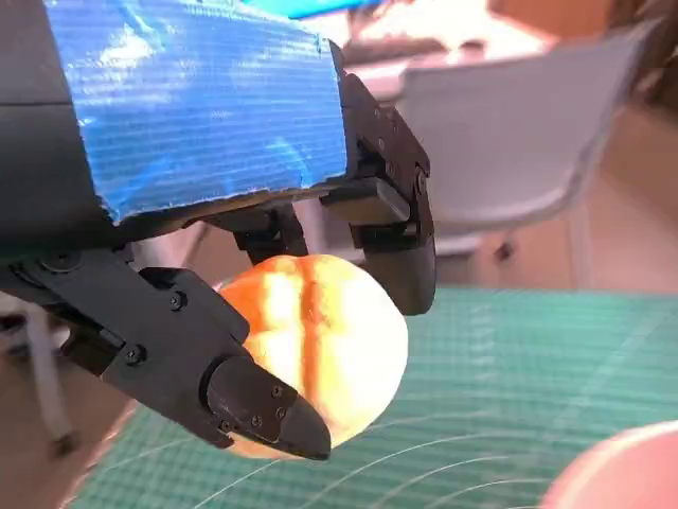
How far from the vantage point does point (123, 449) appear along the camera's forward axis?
0.944 feet

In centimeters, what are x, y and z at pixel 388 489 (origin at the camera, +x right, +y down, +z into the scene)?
(3.0, 13.9, 24.6)

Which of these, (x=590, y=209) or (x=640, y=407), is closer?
(x=640, y=407)

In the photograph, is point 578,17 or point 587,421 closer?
point 587,421

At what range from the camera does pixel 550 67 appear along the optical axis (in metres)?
0.679

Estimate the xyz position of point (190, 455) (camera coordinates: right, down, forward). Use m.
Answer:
(-0.099, 0.134, 0.278)

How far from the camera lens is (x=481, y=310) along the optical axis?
35.8cm

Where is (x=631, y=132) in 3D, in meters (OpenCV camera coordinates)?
(1.543, -0.655, 2.155)

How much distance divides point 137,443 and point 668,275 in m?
1.522

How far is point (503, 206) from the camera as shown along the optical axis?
2.881ft

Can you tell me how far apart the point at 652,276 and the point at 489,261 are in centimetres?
48.4

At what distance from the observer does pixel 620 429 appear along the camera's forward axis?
0.259 meters

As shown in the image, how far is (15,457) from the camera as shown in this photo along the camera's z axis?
103.0 cm

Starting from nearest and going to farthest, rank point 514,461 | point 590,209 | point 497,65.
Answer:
point 514,461, point 497,65, point 590,209

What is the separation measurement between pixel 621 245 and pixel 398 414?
4.812ft

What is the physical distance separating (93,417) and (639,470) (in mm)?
1254

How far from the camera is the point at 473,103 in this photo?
0.730 m

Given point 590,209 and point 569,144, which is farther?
point 590,209

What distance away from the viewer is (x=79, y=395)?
115.7cm

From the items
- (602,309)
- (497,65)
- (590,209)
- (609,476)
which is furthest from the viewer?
(590,209)

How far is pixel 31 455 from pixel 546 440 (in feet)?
4.062

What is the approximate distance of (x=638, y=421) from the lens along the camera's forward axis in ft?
0.860

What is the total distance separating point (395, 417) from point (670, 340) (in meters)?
0.218
